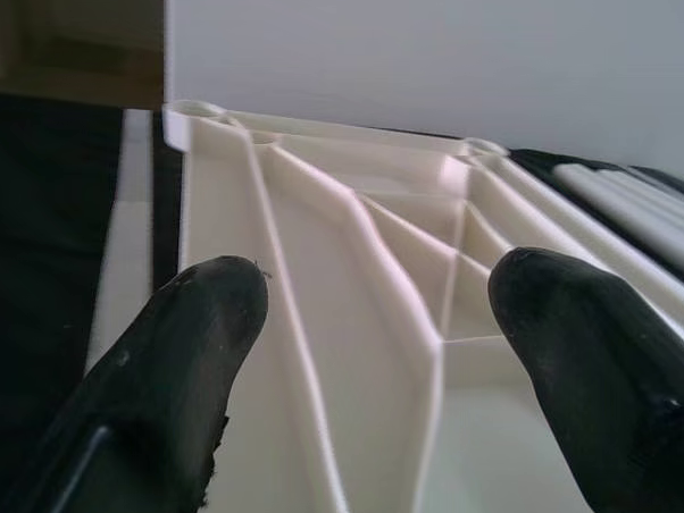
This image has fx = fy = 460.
The actual distance between the surface at <501, 283> and the surface at <114, 234> is close to 28.2 cm.
Between the surface at <214, 438> and the surface at <201, 25>, the distance is 52.7 cm.
The surface at <615, 354> is at a depth of 6.4 cm.
The surface at <615, 354> and the surface at <32, 254> are 30.3 cm apart.
